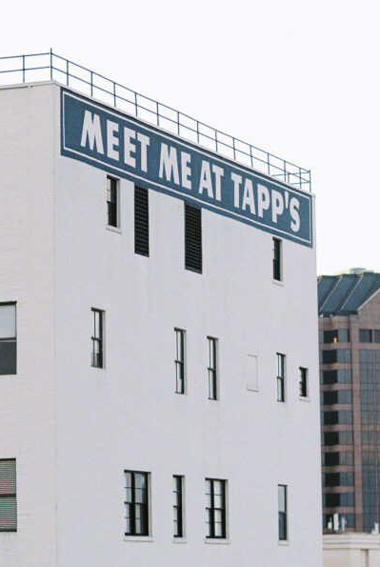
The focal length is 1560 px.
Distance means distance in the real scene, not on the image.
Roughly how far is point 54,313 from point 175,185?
10039mm

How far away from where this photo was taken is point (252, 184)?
195ft

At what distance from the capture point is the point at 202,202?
55.3 m

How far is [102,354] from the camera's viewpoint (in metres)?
47.9

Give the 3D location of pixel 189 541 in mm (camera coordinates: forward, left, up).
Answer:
(51974, 31, -8612)

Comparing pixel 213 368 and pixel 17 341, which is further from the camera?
pixel 213 368

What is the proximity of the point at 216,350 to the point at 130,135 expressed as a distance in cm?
885

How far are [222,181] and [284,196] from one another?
5731 mm

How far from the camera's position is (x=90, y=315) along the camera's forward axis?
47220 millimetres

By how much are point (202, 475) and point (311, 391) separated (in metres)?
10.6

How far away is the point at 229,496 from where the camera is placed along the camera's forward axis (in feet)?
180

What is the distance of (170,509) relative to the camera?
51.0m

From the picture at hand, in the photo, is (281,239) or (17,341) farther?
(281,239)

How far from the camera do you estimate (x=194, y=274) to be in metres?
54.0

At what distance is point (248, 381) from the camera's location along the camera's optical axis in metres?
57.2

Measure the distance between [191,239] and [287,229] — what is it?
330 inches

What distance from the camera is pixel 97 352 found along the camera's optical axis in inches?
1880

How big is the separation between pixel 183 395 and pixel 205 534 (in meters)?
4.90

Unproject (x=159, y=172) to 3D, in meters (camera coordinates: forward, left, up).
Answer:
(52.49, 1.03, 3.72)

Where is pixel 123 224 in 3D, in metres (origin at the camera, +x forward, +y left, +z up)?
(49.76, 2.13, 1.89)
